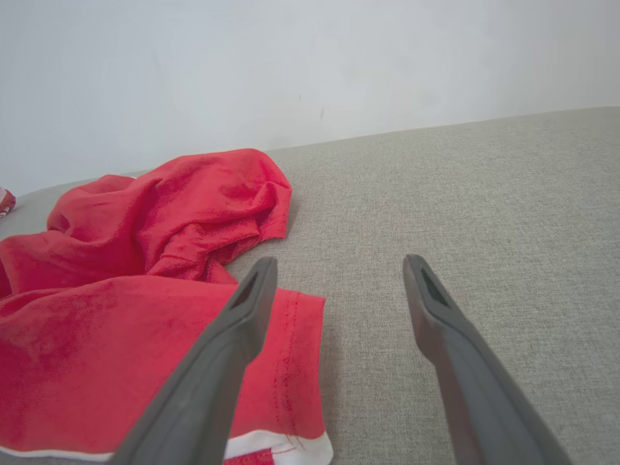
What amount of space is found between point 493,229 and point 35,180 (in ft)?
3.20

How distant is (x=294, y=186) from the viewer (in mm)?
320

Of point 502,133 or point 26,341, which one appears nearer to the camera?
point 26,341

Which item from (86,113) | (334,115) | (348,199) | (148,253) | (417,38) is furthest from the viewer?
(86,113)

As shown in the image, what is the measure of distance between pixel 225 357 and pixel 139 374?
0.12 m

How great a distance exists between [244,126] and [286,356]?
1.857ft

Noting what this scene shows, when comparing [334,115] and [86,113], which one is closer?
[334,115]

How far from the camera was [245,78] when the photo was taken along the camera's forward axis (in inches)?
23.07

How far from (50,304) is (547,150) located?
1.313 feet

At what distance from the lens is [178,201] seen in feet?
0.78

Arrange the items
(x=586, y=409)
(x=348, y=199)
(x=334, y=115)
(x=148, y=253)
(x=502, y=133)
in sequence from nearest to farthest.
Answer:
(x=586, y=409) < (x=148, y=253) < (x=348, y=199) < (x=502, y=133) < (x=334, y=115)

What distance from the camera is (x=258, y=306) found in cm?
9.0

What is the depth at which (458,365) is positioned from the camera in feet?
0.21

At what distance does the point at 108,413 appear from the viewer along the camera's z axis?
0.16 m

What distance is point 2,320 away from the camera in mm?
190

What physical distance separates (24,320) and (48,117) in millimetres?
693

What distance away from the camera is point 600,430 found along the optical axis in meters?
0.10

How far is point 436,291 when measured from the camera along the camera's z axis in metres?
0.09

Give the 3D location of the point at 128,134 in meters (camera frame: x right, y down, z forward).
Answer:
(-0.359, -0.196, 0.690)

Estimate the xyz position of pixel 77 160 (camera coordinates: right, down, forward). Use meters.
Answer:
(-0.500, -0.154, 0.748)

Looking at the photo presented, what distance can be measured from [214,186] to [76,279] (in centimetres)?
10.7

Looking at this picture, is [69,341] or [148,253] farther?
[148,253]

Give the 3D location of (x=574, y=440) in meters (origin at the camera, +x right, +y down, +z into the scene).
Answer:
(0.105, 0.083, 0.104)
